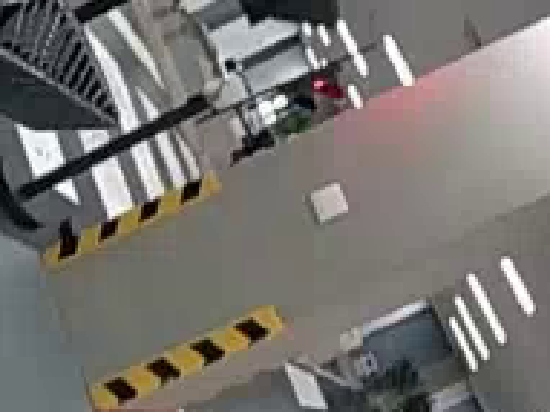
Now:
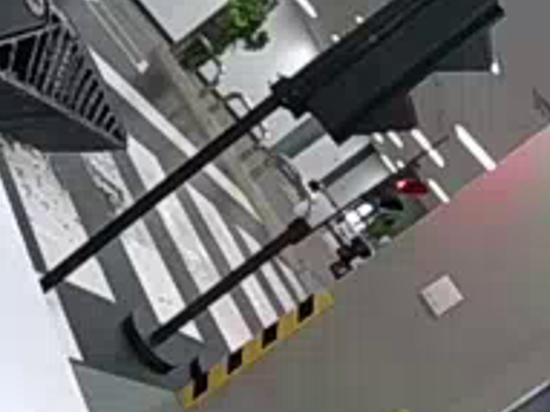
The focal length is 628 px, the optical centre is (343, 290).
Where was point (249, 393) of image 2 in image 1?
[117, 265]
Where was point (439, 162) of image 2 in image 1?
[361, 70]
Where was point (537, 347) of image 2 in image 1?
[407, 269]
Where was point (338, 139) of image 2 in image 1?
[253, 19]
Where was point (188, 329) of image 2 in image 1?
[64, 188]
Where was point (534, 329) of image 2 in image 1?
[407, 252]
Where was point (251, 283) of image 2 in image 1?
[142, 152]
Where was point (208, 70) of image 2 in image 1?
out of view
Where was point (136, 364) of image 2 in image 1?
out of view
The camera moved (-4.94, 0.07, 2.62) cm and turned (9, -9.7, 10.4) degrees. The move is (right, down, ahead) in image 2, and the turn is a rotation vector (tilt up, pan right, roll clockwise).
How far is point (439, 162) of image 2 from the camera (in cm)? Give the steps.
In image 1: (361, 70)
Lens distortion: small
Without the rotation = (361, 70) rotated by (-9, 9.7, -10.4) degrees = (435, 164)
Parallax in x = 435 - 439 = -4 px, too small to triangulate
Depth ≈ 922.4 cm
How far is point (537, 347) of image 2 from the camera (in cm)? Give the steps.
In image 1: (407, 269)
Lens distortion: small
Without the rotation = (407, 269) rotated by (-9, 9.7, -10.4) degrees = (522, 347)
Parallax in x = 522 - 537 = -15 px
Pixels from centre = 522 - 343 = 179 px
Depth = (focal length · move right - pixels from centre · move ahead) / parallax = (628 · (-4.94) - 179 · 2.62) / (-15) = (-3102.32 - 468.98) / (-15) = -3571.3 / (-15) = 238.1 cm
